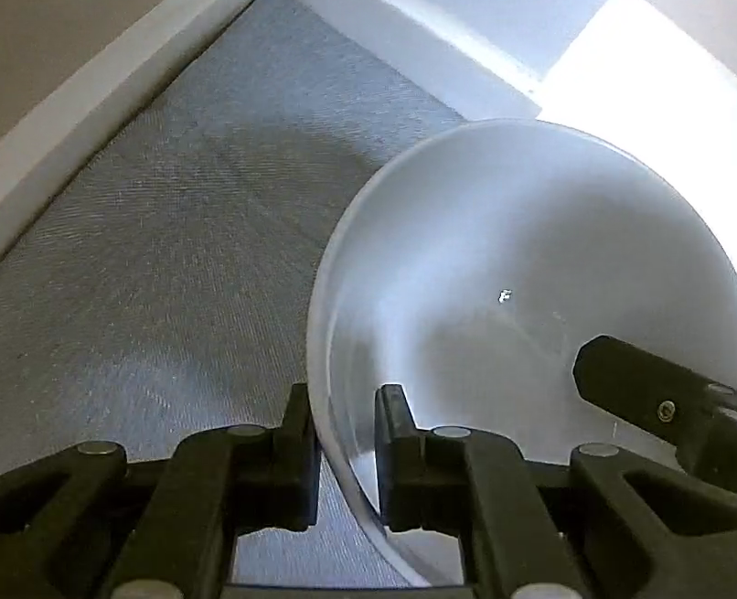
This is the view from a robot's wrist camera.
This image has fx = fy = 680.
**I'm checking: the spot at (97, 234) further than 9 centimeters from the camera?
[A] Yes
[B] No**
[A] Yes

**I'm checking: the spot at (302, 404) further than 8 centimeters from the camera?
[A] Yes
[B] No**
[A] Yes

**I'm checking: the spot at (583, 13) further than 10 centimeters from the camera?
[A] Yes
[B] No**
[A] Yes

